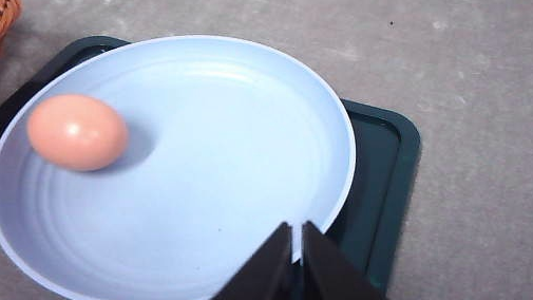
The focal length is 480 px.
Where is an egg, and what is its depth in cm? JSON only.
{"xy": [77, 132], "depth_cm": 25.8}
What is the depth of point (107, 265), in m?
0.244
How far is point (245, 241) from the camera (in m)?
0.256
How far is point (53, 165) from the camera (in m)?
0.278
